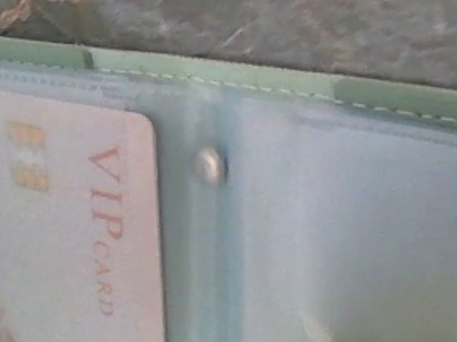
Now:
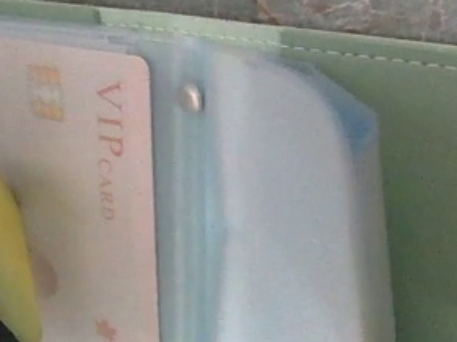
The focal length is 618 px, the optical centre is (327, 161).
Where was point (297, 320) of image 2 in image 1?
out of view
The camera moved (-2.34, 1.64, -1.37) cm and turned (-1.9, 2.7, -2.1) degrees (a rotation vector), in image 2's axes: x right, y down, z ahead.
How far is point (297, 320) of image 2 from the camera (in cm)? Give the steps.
Same point in image 1: out of view, so can't triangulate
Depth ≈ 11.2 cm
